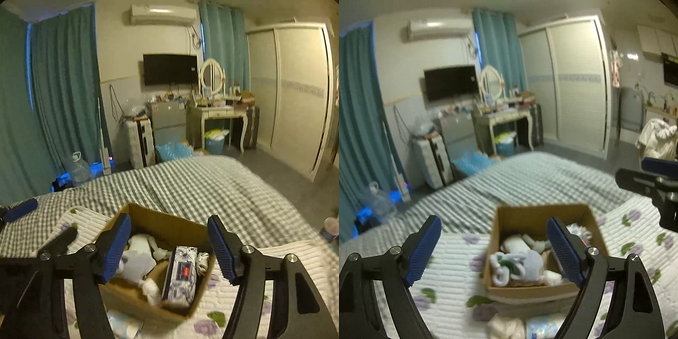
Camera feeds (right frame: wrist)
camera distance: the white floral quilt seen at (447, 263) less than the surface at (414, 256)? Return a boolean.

False

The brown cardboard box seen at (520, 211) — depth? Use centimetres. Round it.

34 centimetres.

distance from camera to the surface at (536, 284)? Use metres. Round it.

0.27 metres.

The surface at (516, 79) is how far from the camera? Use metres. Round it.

2.38 metres.

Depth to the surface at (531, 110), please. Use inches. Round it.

91 inches.

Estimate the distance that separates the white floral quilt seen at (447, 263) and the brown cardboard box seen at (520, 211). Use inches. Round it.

8 inches.

